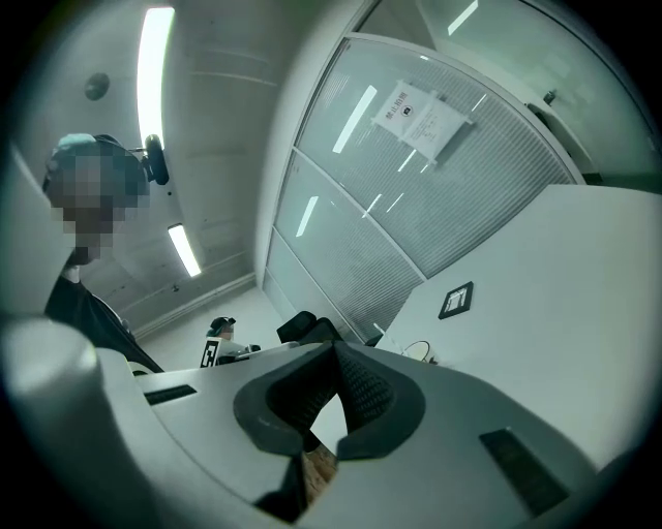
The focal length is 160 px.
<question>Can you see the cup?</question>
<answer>Yes</answer>
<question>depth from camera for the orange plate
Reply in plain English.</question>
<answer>I can't tell, because I don't see any orange plate.</answer>
